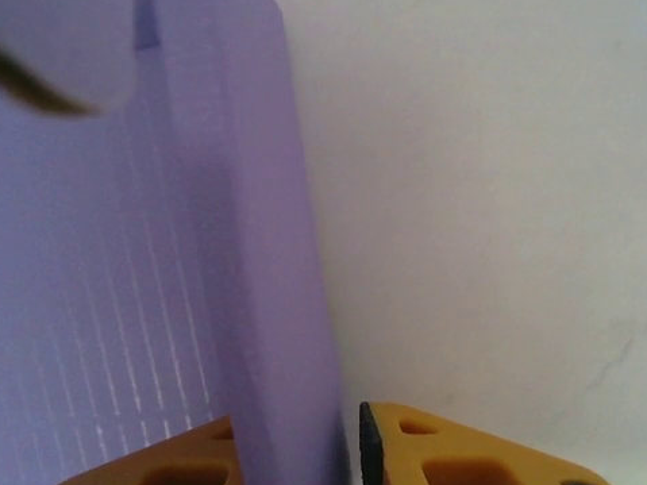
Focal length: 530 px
viewer distance to the paper box @ (x=58, y=315) (centimetres): 10.3
point-to-point distance the spot at (x=170, y=423)–the paper box @ (x=58, y=315) (centimetres): 3.0
the spot at (x=607, y=308) observed depth (centimetres): 9.5
the spot at (x=307, y=404) distance from the spot at (x=604, y=206) (centimetres): 6.2
the spot at (x=146, y=450) observed depth (centimetres): 7.6
distance from camera to the spot at (x=604, y=206) (centimetres): 9.1
depth to the spot at (x=170, y=423) (centimetres): 10.5
greater camera distance (the spot at (x=531, y=256), the spot at (x=307, y=404)): spot at (x=531, y=256)
